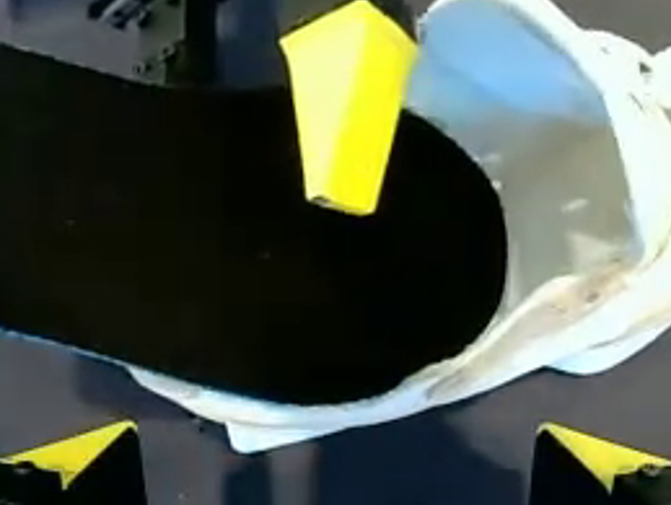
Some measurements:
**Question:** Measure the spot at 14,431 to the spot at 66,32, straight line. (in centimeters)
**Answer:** 24.8

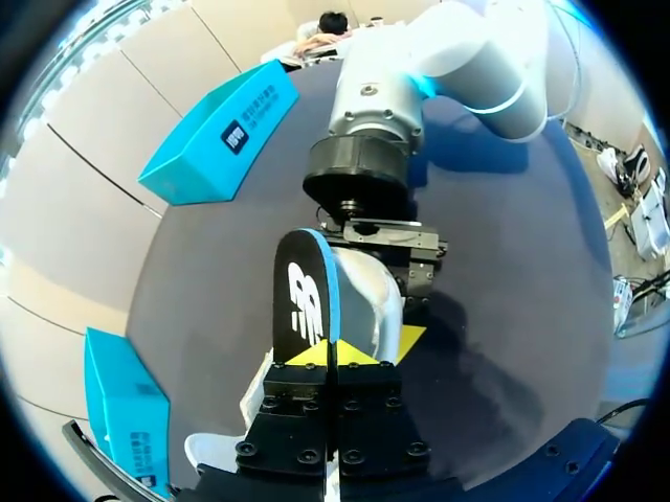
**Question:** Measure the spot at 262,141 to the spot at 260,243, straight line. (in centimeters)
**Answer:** 25.4

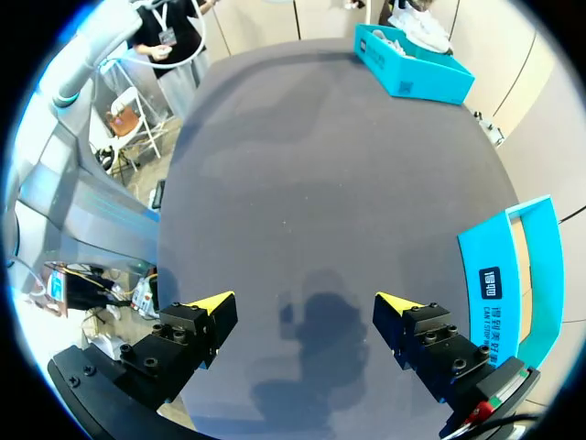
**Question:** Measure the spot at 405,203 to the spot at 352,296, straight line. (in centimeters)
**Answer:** 19.5

